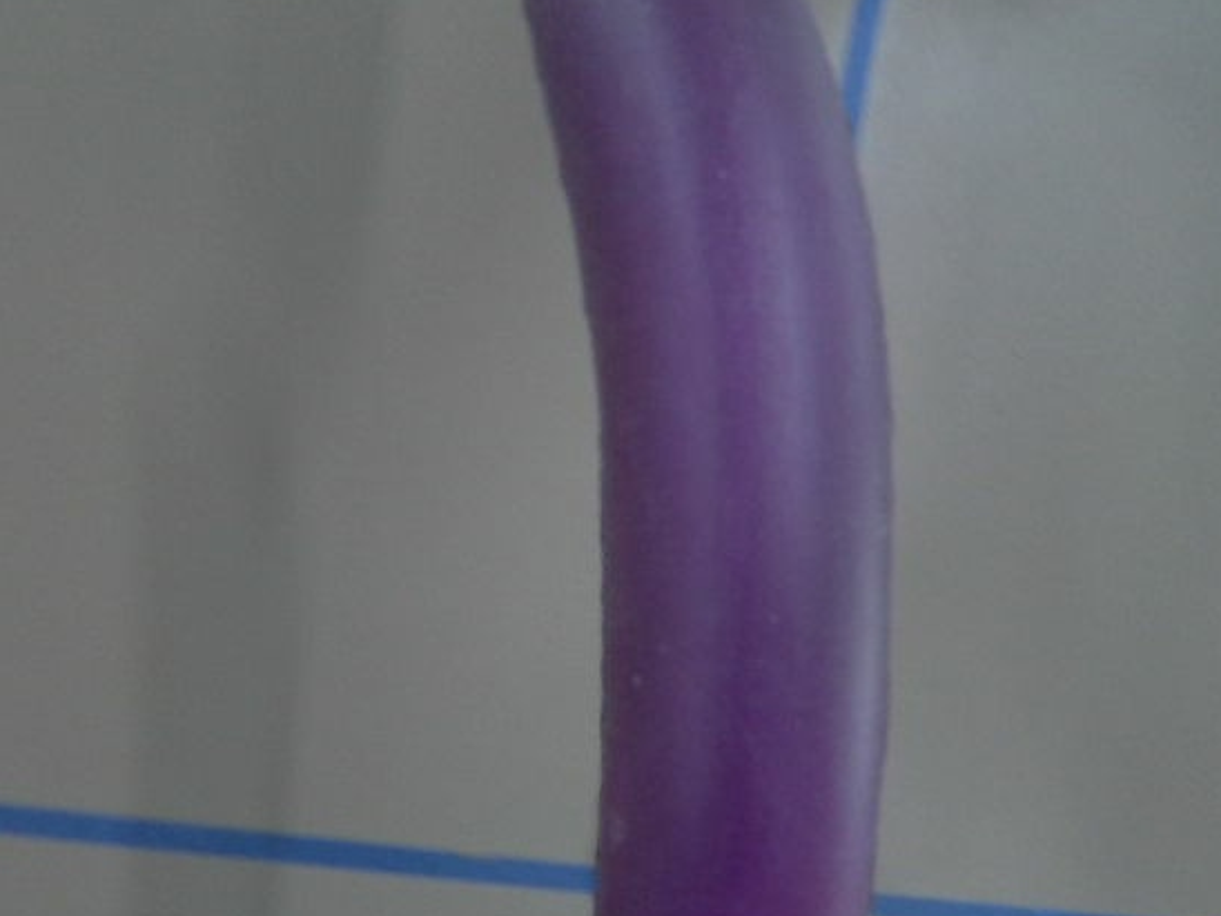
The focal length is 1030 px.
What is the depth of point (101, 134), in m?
0.312
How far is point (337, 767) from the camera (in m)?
0.342
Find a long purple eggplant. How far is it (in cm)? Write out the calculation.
Pixel: (694, 103)
Edges: (603, 522), (889, 502)
Apparent span = sqrt((889 - 603)^2 + (522 - 502)^2) = 287 px
Real span: about 2.6 cm
Distance from the camera = focal length * real span / apparent span = 1030 * 2.6 / 287 = 9.3 cm
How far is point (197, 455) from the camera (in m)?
0.326
